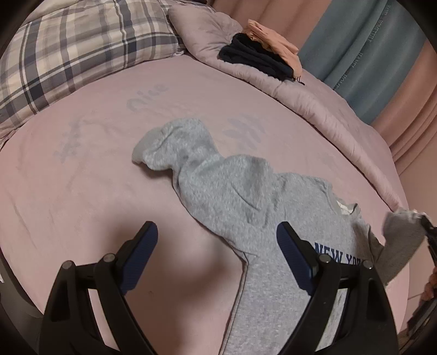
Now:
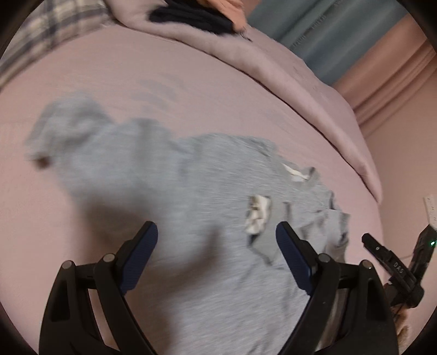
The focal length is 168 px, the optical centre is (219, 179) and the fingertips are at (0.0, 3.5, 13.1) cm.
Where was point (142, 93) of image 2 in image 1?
[234, 131]
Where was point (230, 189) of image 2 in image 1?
[302, 216]
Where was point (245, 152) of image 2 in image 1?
[311, 189]
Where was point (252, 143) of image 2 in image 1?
[315, 182]
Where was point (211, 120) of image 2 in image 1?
[287, 162]
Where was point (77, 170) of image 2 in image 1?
[197, 187]
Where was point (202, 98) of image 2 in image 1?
[278, 141]
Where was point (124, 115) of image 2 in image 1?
[225, 148]
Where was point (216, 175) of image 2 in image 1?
[294, 205]
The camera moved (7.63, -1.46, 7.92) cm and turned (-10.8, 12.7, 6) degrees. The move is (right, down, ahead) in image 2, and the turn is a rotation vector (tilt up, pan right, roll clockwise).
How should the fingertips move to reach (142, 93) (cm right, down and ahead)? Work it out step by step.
Same point in image 1: (234, 131)
Lens distortion: too large to triangulate
Estimated depth ≈ 23.3 cm
Right of the camera ≈ -13.0 cm
Down from the camera ≈ -14.4 cm
Offset = (right, down, depth) − fingertips = (-13.0, -14.4, 23.3) − (0.0, 3.5, 13.1) = (-13.0, -17.9, 10.2) cm
Is that point where the fingertips would close? no
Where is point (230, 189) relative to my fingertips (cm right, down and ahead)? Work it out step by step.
Same point in image 1: (302, 216)
Lens distortion: too large to triangulate
Estimated depth ≈ 22.9 cm
Right of the camera = (x − centre x) × depth / focal length = (230 − 219) × 22.9 / 168 = 1.5 cm
Down from the camera = (y − centre y) × depth / focal length = (189 − 179) × 22.9 / 168 = 1.4 cm
Offset = (right, down, depth) − fingertips = (1.5, 1.4, 22.9) − (0.0, 3.5, 13.1) = (1.5, -2.1, 9.8) cm
Is that point where the fingertips would close? no
